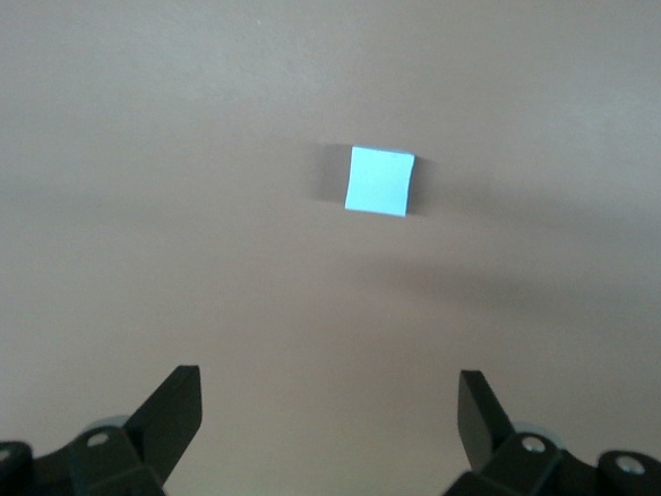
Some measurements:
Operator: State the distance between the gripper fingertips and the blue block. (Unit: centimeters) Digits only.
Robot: 28
